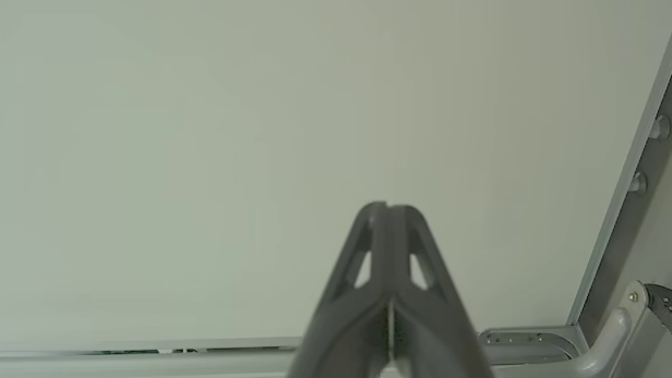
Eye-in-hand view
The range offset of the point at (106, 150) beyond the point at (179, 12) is 0.09 metres.
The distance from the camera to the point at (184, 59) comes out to 0.62 metres.
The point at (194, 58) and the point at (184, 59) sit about 0.01 metres from each other.
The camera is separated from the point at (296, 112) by 0.66 metres.
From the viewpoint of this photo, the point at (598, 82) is 0.63 metres away.
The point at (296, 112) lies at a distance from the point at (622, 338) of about 0.54 metres.
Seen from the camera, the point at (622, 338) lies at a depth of 0.71 metres.
